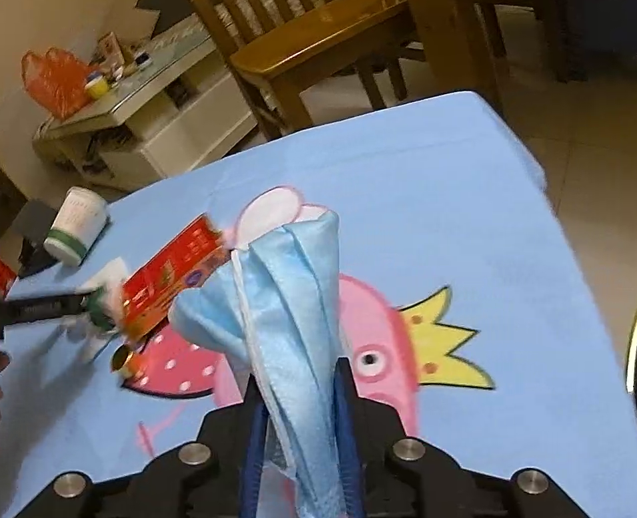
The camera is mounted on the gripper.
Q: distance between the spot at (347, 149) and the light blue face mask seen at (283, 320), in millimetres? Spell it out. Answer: Two hundred forty-nine millimetres
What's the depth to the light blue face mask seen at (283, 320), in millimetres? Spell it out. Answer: One hundred fifteen millimetres
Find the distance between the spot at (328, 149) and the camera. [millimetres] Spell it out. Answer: Three hundred forty-seven millimetres
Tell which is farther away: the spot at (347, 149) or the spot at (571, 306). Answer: The spot at (347, 149)
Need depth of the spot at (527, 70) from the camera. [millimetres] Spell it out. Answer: One thousand one hundred ninety-six millimetres
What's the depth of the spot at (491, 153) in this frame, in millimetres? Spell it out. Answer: Two hundred seventy-three millimetres
